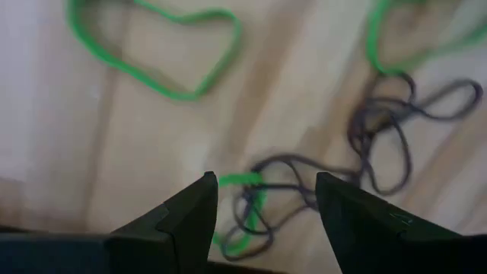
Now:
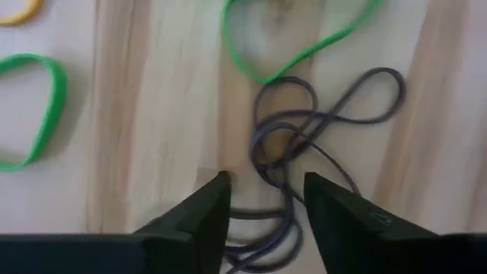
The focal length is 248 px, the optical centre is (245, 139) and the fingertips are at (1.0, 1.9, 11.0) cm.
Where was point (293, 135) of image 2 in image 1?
[389, 117]
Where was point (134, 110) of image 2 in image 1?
[278, 72]
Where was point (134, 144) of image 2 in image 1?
[268, 99]
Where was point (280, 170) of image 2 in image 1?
[365, 141]
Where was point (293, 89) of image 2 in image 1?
[399, 82]
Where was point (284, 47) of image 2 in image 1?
[407, 47]
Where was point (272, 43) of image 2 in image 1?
[400, 41]
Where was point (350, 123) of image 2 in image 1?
[427, 117]
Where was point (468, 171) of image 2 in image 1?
out of view
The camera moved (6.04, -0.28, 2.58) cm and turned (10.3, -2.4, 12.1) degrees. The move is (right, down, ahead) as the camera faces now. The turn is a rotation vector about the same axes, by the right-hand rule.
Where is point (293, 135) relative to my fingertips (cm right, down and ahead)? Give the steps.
Match in image 1: (389, 117)
Lens distortion: small
Corrected for the turn = (389, 117) rotated by (-10.3, 2.4, -12.1) degrees = (398, 130)
Parallax in x = 398 - 293 = 105 px
Pixels from centre = 398 - 245 = 153 px
Depth = (focal length · move right - pixels from centre · move ahead) / parallax = (248 · 6.04 - 153 · 2.58) / 105 = (1497.92 - 394.74) / 105 = 1103.18 / 105 = 10.5 cm
Right of the camera = (x - centre x) · depth / focal length = (293 - 245) · 10.5 / 248 = 2.0 cm
Down from the camera = (y - centre y) · depth / focal length = (135 - 139) · 10.5 / 248 = -0.2 cm
Offset = (right, down, depth) - fingertips = (2.0, -0.2, 10.5) - (1.0, 1.9, 11.0) = (1.0, -2.1, -0.5) cm
Would closing now pinch that exact spot? no
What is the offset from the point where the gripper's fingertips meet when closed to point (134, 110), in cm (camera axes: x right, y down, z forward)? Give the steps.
Match in image 1: (278, 72)
Lens distortion: small
Corrected for the turn = (278, 72) rotated by (-10.3, 2.4, -12.1) degrees = (278, 111)
Parallax in x = 278 - 134 = 144 px
Pixels from centre = 278 - 245 = 33 px
Depth = (focal length · move right - pixels from centre · move ahead) / parallax = (248 · 6.04 - 33 · 2.58) / 144 = (1497.92 - 85.14) / 144 = 1412.78 / 144 = 9.8 cm
Right of the camera = (x - centre x) · depth / focal length = (134 - 245) · 9.8 / 248 = -4.4 cm
Down from the camera = (y - centre y) · depth / focal length = (110 - 139) · 9.8 / 248 = -1.1 cm
Offset = (right, down, depth) - fingertips = (-4.4, -1.1, 9.8) - (1.0, 1.9, 11.0) = (-5.4, -3.0, -1.2) cm
Would closing now pinch that exact spot? no
